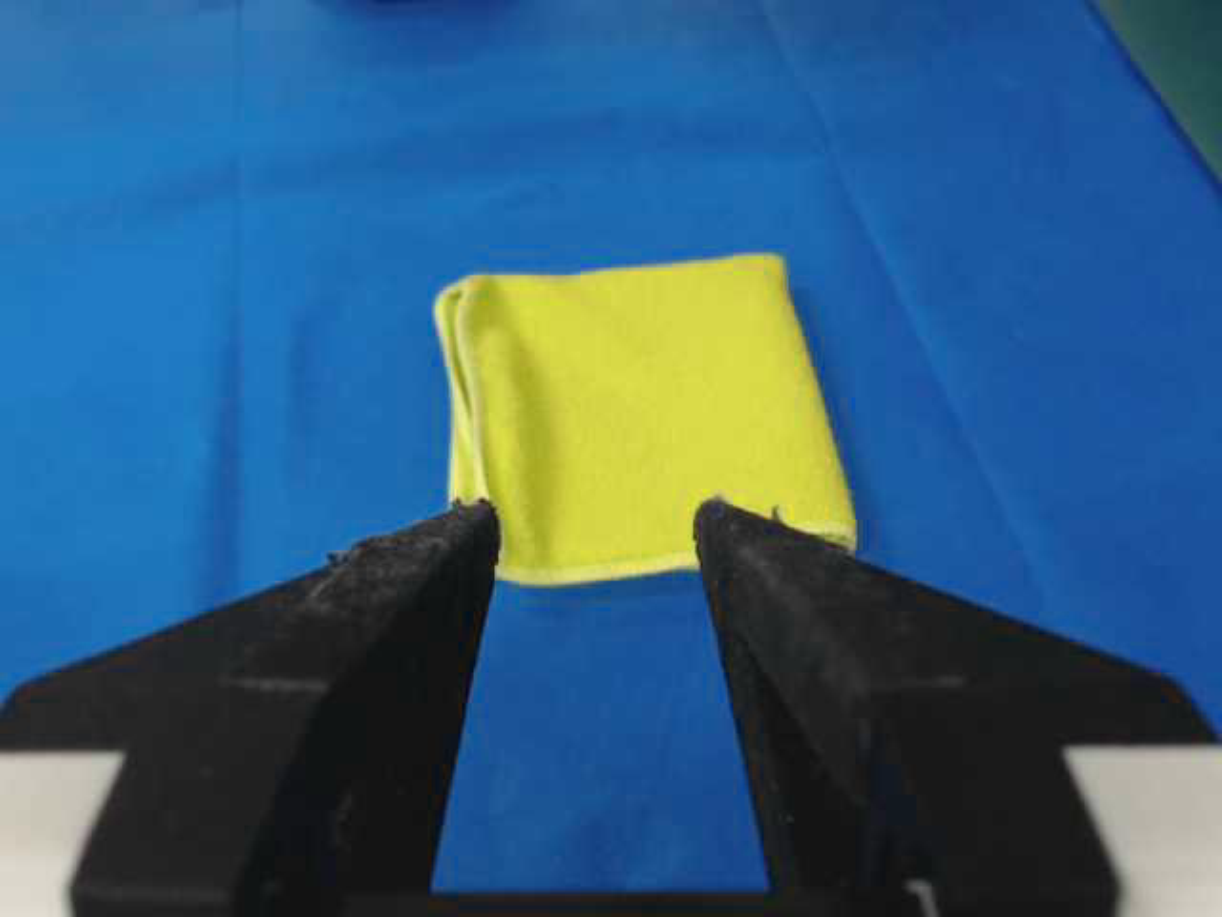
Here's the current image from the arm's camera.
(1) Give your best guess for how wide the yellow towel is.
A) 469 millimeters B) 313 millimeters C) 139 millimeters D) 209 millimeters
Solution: C)
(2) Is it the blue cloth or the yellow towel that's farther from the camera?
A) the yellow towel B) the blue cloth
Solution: B)
